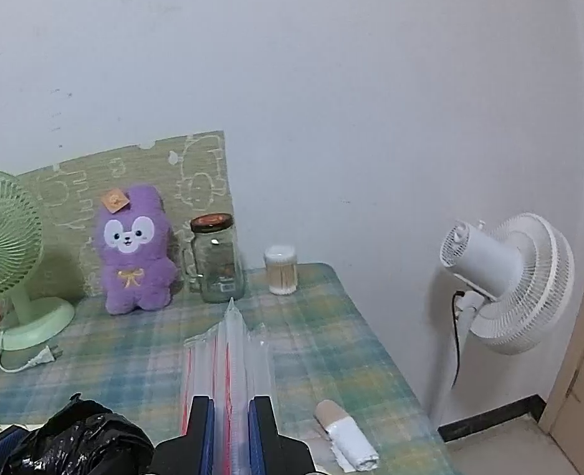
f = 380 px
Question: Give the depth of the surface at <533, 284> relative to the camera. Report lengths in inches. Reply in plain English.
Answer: The depth is 23.6 inches.

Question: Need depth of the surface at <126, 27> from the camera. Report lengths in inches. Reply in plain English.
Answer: The depth is 22.5 inches.

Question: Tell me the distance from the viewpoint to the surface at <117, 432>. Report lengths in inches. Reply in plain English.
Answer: Looks like 4.6 inches.

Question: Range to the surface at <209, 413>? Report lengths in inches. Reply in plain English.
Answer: That's 3.9 inches.

